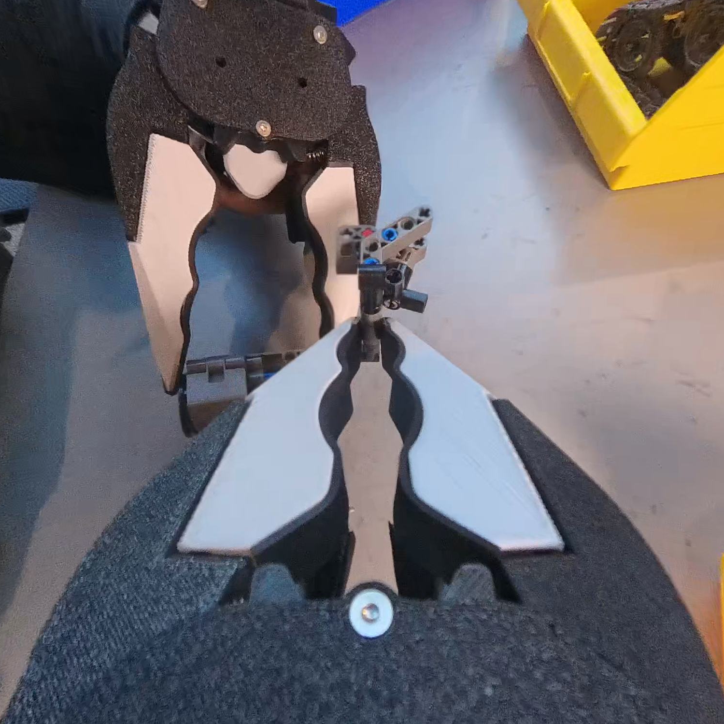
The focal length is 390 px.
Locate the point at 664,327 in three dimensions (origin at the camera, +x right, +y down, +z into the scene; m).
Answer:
(0.183, -0.020, 0.229)

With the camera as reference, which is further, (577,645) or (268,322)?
(268,322)

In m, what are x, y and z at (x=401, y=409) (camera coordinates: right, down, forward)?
(0.011, 0.013, 0.109)

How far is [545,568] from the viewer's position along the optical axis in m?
0.060

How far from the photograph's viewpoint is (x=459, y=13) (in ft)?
1.150

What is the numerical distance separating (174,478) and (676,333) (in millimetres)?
274

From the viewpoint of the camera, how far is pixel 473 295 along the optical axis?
0.243m

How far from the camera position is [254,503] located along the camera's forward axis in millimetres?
71

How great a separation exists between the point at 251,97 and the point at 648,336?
24.3cm

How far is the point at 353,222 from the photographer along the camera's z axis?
17.9 centimetres

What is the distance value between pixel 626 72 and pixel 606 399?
0.866ft

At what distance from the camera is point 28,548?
0.202 metres

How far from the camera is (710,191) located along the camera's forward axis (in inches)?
10.40

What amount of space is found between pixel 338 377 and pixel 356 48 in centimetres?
36.4

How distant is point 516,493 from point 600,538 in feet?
0.047

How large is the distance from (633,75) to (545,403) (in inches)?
10.81

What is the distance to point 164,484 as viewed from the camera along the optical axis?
2.95 inches

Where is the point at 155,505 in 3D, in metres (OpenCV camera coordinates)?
(-0.037, 0.026, 0.071)

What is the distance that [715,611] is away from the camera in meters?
0.174
